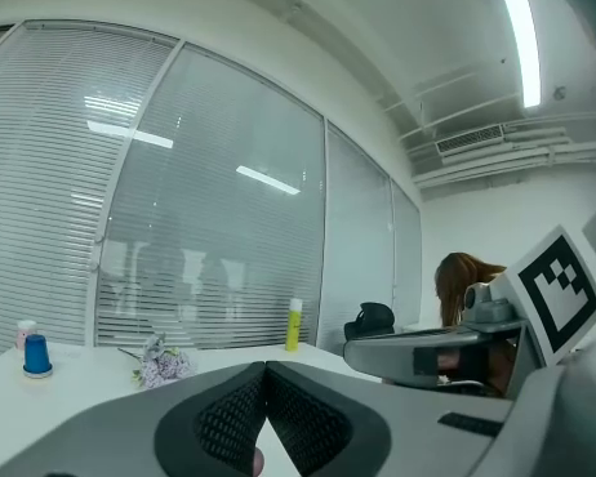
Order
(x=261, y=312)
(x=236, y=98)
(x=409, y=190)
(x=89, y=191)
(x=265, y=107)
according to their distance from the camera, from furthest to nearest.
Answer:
1. (x=409, y=190)
2. (x=265, y=107)
3. (x=236, y=98)
4. (x=261, y=312)
5. (x=89, y=191)

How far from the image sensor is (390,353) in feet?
0.397

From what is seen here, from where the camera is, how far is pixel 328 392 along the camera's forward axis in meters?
0.066

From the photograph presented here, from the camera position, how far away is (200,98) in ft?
2.578

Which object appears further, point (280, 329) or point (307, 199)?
point (307, 199)

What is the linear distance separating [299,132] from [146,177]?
95.2 centimetres

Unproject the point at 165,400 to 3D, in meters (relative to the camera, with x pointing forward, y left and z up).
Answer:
(0.047, 0.048, -0.061)

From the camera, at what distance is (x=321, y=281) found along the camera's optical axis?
3.703ft

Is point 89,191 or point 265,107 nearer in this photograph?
point 89,191

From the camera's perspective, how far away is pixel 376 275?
165.5cm

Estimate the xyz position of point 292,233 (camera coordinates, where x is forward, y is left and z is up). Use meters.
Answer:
(1.030, 0.029, 0.024)

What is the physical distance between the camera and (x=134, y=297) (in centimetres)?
50.1

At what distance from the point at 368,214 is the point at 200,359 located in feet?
5.229

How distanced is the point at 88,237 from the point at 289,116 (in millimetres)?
1241

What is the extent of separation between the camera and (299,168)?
115.2cm

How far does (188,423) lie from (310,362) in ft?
2.429

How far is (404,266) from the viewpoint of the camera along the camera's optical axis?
7.181 feet

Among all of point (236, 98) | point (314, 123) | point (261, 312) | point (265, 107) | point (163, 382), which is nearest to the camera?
point (163, 382)

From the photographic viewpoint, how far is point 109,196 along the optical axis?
0.482 m

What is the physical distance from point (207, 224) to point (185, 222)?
8.9 cm

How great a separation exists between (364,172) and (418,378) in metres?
1.861

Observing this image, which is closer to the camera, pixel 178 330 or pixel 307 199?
pixel 178 330

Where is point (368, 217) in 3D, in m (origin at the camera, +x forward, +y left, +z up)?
(1.662, -0.591, 0.185)
